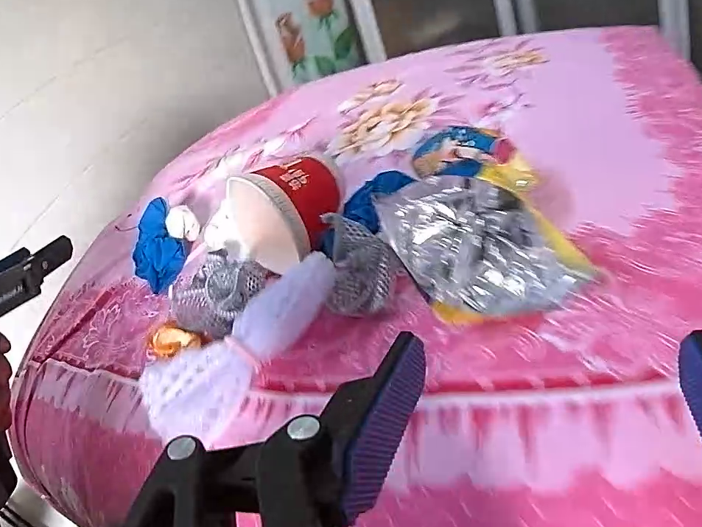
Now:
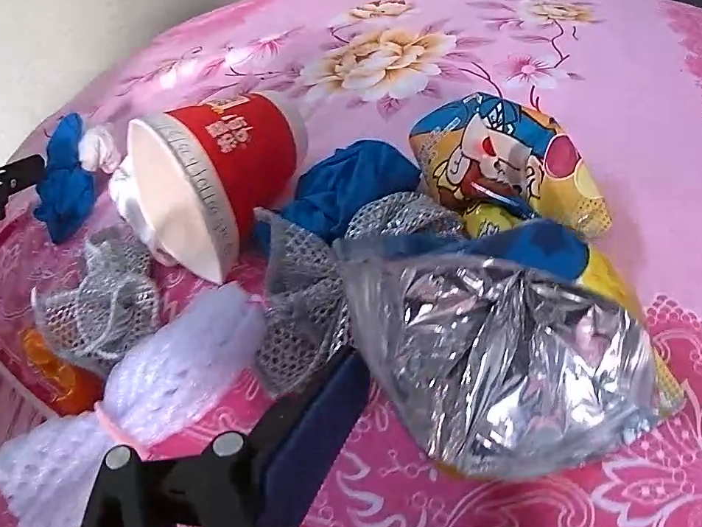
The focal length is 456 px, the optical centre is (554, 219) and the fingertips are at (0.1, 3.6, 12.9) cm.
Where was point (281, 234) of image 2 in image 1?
[340, 223]
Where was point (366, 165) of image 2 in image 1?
[386, 185]
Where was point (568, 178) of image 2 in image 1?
[509, 162]
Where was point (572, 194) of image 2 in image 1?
[513, 171]
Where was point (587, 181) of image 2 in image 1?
[522, 162]
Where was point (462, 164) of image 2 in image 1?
[442, 166]
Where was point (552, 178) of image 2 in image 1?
[498, 164]
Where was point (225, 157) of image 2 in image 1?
[295, 192]
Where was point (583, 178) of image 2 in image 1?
[520, 161]
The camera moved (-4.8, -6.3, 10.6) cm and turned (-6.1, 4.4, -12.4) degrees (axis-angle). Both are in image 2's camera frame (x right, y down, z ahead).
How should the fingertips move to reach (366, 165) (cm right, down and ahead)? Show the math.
In image 1: (386, 185)
Lens distortion: small
Without the rotation = (386, 185) rotated by (6.1, -4.4, 12.4) degrees = (359, 93)
Disparity in y = 93 - 165 = -72 px
Pixels from centre = 93 - 219 = -126 px
Depth = (focal length × move down - pixels from centre × move ahead) / disparity = (456 × (-6.3) - (-126) × 10.6) / (-72) = (-2872.8 - (-1335.6)) / (-72) = -1537.2 / (-72) = 21.4 cm
Right of the camera ≈ -9.5 cm
Down from the camera ≈ -2.7 cm
From the fingertips = (right, down, depth) - fingertips = (-9.5, -2.7, 21.4) - (0.1, 3.6, 12.9) = (-9.6, -6.3, 8.5) cm
Between the fingers? no
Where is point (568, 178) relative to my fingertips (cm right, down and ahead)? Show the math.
In image 1: (509, 162)
Lens distortion: small
Without the rotation = (509, 162) rotated by (6.1, -4.4, 12.4) degrees = (491, 99)
Disparity in y = 99 - 178 = -79 px
Pixels from centre = 99 - 219 = -120 px
Depth = (focal length × move down - pixels from centre × move ahead) / disparity = (456 × (-6.3) - (-120) × 10.6) / (-79) = (-2872.8 - (-1272)) / (-79) = -1600.8 / (-79) = 20.3 cm
Right of the camera = (x - centre x) × depth / focal length = (568 - 554) × 20.3 / 456 = 0.6 cm
Down from the camera = (y - centre y) × depth / focal length = (178 - 219) × 20.3 / 456 = -1.8 cm
From the fingertips = (right, down, depth) - fingertips = (0.6, -1.8, 20.3) - (0.1, 3.6, 12.9) = (0.5, -5.4, 7.4) cm
Between the fingers? no
